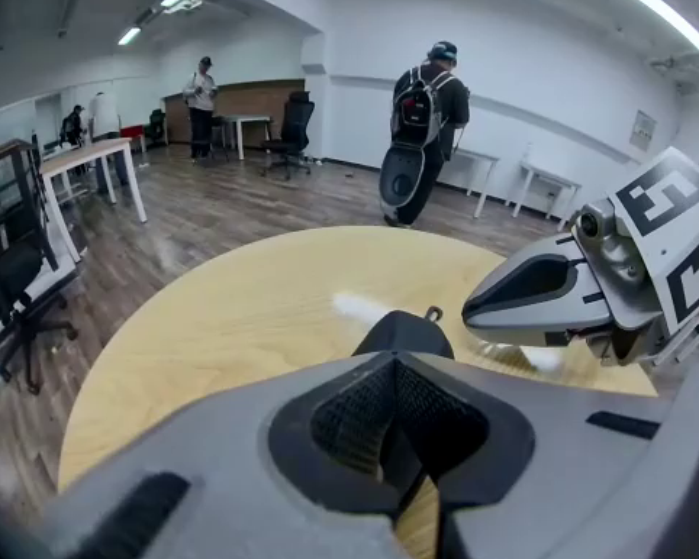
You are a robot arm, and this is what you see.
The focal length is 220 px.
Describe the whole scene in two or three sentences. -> A grey gripper with black jaws is held over a round table, and another gripper with black-and-white marker panels is to the right. Behind the table is a white-walled room with several people standing, along with desks and office chairs. One person in dark clothes is facing away near the far wall.
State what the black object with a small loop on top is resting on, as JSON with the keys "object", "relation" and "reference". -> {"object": "black object with a small loop", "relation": "on", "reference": "round table"}
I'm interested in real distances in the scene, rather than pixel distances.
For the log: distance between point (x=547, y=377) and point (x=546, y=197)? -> roughly 405.0 centimeters
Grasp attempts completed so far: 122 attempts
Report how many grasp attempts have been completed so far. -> 122 attempts have been completed so far.
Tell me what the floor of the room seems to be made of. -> The floor seems to be made of wood or wood-look planks.
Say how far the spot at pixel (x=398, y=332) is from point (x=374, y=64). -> roughly 396.4 centimeters
